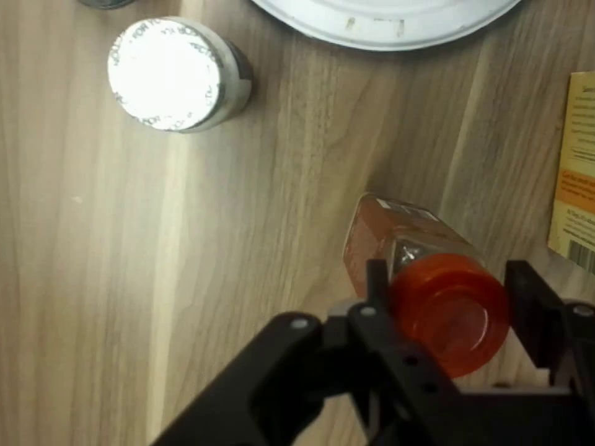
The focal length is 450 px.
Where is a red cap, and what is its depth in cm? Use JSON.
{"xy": [447, 296], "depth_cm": 15.0}
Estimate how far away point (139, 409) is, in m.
0.301
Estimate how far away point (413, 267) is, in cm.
15.9
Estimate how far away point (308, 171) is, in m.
0.268
